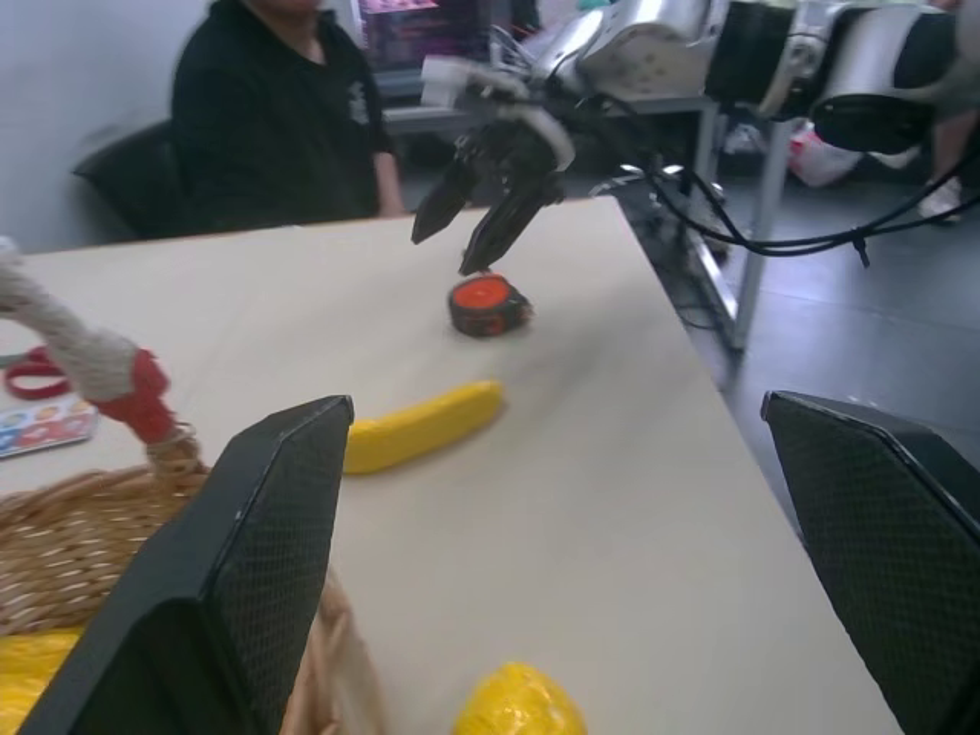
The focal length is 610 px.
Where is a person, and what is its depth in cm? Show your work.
Position in the image: (284, 107)
Endpoints: (170, 121), (380, 101)
Span in the image = √((380 − 170)² + (121 − 101)²) = 211 px
Physical span ≈ 35.7 cm
Depth = focal length × physical span / span in the image = 610 × 35.7 / 211 = 103.2 cm
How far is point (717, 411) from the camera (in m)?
0.406
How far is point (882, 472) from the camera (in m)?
0.072
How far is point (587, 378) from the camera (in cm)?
44.3
